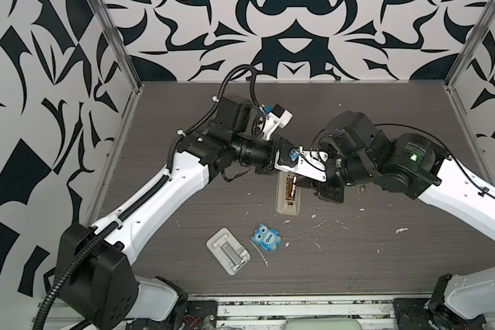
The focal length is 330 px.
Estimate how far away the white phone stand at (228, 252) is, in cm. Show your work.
Physical size ≈ 11.5 cm
Edges: (212, 235), (244, 268)
Size in pixels = sqrt((244 - 212)^2 + (268 - 235)^2) = 46 px
Depth = focal length * physical size / size in pixels = 330 * 11.5 / 46 = 82.5 cm
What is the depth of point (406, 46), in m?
1.18
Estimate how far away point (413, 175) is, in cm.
44.5
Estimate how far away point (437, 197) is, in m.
0.45
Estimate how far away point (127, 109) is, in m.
1.23
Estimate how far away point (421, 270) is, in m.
0.82
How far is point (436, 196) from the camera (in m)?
0.45
